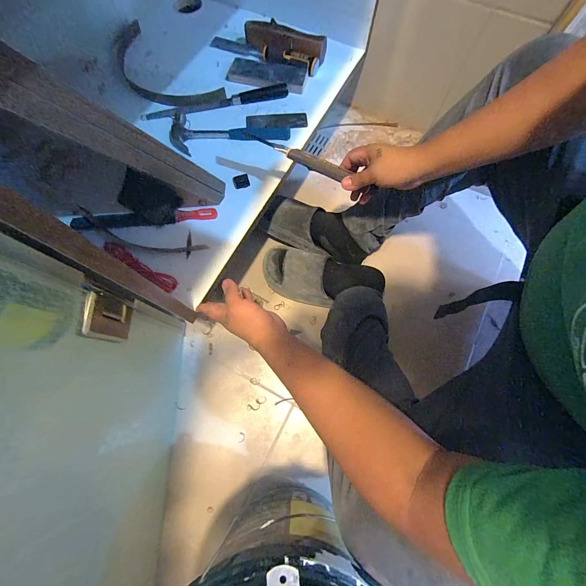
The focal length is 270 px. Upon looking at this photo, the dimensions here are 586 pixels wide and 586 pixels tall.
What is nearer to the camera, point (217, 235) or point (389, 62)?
point (217, 235)

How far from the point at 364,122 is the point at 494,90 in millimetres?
440

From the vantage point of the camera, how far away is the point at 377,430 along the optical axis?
26.9 cm

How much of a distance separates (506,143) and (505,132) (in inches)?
0.58

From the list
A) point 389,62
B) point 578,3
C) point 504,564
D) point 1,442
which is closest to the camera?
point 504,564

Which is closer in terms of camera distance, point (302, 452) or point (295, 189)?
point (302, 452)

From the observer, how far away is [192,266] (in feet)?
1.67

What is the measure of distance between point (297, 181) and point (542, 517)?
763 mm

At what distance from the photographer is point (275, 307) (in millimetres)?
649

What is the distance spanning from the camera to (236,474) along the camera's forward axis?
0.55 metres

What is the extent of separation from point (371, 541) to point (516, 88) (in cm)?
53.7

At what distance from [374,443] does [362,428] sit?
0.056 ft

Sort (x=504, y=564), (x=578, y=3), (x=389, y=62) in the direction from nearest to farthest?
(x=504, y=564) < (x=578, y=3) < (x=389, y=62)

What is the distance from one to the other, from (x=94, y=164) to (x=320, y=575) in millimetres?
695

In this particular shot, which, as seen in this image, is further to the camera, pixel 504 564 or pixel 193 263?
pixel 193 263

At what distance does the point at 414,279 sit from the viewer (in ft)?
2.20

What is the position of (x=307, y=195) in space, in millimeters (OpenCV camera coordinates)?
(39, -266, 743)

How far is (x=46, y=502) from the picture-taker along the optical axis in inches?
21.53

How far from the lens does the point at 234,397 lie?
0.59 m

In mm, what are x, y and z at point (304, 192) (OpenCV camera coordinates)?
(32, -272, 741)

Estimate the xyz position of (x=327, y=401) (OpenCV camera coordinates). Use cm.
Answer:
(3.8, 12.0, 30.2)

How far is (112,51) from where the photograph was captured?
2.372 ft

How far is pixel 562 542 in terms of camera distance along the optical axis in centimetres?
14.3
